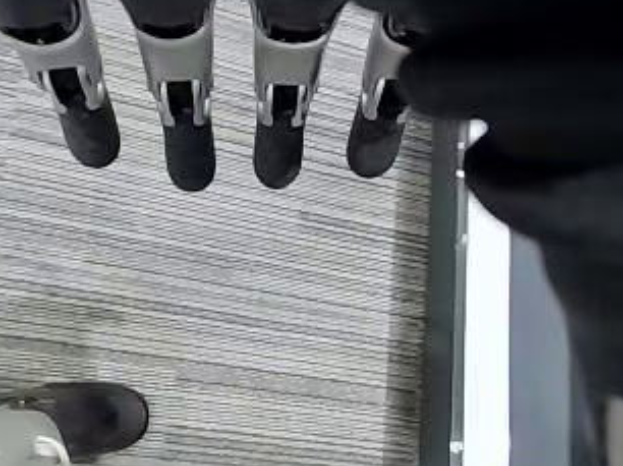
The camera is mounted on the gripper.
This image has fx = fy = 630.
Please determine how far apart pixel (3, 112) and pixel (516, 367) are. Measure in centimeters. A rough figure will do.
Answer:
45
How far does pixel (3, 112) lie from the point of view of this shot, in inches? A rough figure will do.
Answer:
20
